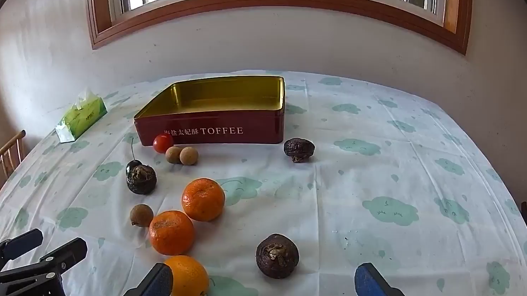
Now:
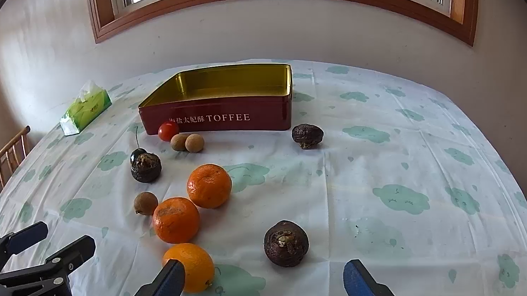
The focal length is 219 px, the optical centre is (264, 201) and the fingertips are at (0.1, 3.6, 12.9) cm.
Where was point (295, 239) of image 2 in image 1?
[286, 252]
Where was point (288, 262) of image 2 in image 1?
[279, 274]
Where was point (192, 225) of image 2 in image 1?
[187, 237]
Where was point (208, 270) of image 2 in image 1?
[202, 282]
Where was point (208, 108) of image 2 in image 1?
[203, 121]
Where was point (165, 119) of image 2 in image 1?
[160, 131]
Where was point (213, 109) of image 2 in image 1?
[207, 122]
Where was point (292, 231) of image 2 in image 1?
[283, 245]
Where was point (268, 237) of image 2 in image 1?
[260, 250]
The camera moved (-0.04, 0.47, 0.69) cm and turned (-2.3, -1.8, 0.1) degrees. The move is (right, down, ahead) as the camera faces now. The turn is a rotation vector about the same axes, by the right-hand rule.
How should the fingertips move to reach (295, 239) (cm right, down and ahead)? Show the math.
In image 1: (286, 252)
Lens distortion: small
Corrected for the turn = (286, 252) rotated by (2.3, 1.8, -0.1) degrees = (293, 243)
Disparity in y = 243 - 239 = 4 px, too small to triangulate
Depth ~ 16.0 cm
Right of the camera = (x - centre x) * depth / focal length = (295 - 264) * 16.0 / 219 = 2.3 cm
Down from the camera = (y - centre y) * depth / focal length = (239 - 201) * 16.0 / 219 = 2.8 cm
From the fingertips = (right, down, depth) - fingertips = (2.3, 2.8, 16.0) - (0.1, 3.6, 12.9) = (2.2, -0.8, 3.1) cm
If I closed now, would that point be between the fingertips? no
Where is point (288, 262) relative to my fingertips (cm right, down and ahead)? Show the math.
In image 1: (279, 274)
Lens distortion: small
Corrected for the turn = (279, 274) rotated by (2.3, 1.8, -0.1) degrees = (286, 265)
Disparity in y = 265 - 262 = 3 px, too small to triangulate
Depth ~ 15.9 cm
Right of the camera = (x - centre x) * depth / focal length = (288 - 264) * 15.9 / 219 = 1.7 cm
Down from the camera = (y - centre y) * depth / focal length = (262 - 201) * 15.9 / 219 = 4.4 cm
From the fingertips = (right, down, depth) - fingertips = (1.7, 4.4, 15.9) - (0.1, 3.6, 12.9) = (1.6, 0.8, 3.0) cm
If I closed now, would that point be between the fingertips? no
